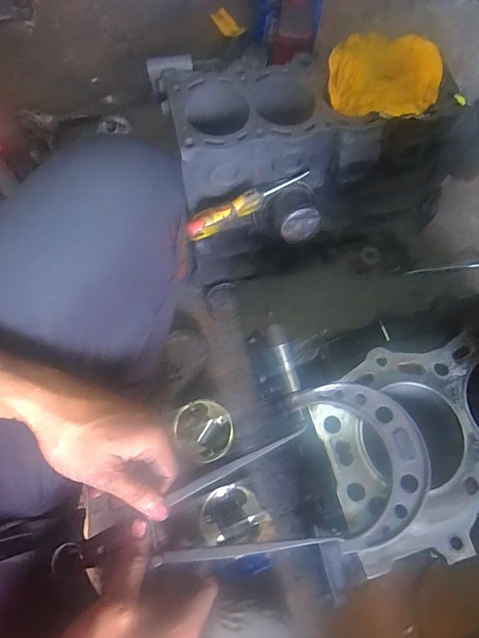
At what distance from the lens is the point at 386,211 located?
679mm

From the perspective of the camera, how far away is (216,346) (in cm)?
69.3

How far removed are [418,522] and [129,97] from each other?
0.904m

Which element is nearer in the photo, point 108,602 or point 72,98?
point 108,602

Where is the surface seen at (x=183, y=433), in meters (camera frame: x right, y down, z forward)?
(-0.084, 0.175, 0.592)

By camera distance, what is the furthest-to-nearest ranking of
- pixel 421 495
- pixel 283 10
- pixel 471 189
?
pixel 471 189
pixel 283 10
pixel 421 495

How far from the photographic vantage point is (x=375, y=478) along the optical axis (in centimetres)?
33.8

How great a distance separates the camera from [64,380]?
0.290m

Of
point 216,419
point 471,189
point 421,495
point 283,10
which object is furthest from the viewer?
point 471,189

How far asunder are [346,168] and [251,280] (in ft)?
0.872

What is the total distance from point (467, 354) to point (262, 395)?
0.352m

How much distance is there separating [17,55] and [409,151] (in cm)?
86.2

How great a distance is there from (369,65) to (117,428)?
565mm

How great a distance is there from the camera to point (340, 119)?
52.4 cm

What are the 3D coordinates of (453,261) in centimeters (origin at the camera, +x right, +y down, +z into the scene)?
(41.4, -11.2, 75.6)

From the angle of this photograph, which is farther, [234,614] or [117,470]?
[234,614]

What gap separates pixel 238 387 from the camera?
0.677 metres

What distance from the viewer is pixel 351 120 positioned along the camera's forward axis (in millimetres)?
524

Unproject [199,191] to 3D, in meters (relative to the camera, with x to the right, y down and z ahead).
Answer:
(-0.059, -0.190, 0.579)

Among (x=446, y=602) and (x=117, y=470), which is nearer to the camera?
(x=117, y=470)

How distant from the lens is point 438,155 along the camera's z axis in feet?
1.992

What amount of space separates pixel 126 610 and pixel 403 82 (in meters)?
0.666

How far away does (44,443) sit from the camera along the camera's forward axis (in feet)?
0.890
